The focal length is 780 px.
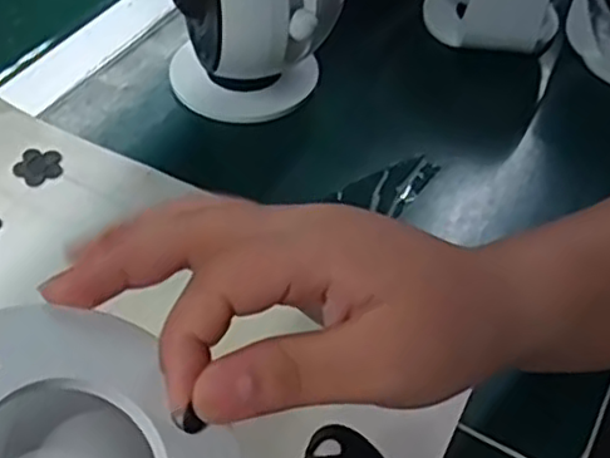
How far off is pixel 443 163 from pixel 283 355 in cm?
26.9

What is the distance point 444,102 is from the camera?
0.51 metres

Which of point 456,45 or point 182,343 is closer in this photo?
point 182,343

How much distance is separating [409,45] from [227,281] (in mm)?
372

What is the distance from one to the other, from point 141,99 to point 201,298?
299 mm

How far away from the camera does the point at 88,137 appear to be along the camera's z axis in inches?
18.04

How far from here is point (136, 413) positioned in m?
0.21

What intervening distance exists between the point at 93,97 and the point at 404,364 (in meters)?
0.34

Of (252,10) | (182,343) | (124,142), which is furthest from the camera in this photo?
(124,142)

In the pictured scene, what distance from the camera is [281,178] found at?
44.6 cm

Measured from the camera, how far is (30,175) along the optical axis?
0.43 meters

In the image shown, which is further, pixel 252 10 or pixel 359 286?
pixel 252 10

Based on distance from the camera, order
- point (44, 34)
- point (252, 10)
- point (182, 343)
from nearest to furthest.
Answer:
point (182, 343)
point (252, 10)
point (44, 34)

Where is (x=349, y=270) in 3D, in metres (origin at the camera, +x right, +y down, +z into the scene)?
(0.012, 0.012, 0.215)

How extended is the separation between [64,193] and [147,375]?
0.764 feet

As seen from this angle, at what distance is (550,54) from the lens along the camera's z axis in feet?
1.79

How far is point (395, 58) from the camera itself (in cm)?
53.7

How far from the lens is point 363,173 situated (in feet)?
1.45

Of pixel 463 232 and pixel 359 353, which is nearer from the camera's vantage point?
pixel 359 353

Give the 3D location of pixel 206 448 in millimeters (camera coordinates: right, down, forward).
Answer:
(-27, 60, 209)

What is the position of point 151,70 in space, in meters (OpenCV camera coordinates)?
(-0.100, -0.103, 0.510)

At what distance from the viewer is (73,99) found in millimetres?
483

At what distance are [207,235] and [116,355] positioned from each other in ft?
0.14
